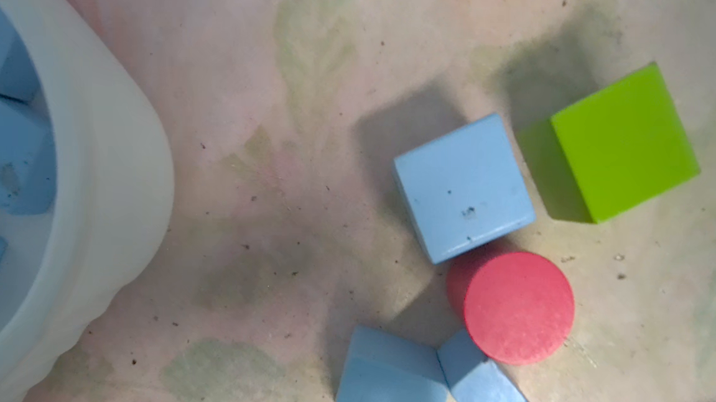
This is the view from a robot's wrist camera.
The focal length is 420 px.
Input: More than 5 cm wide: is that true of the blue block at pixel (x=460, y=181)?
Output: No
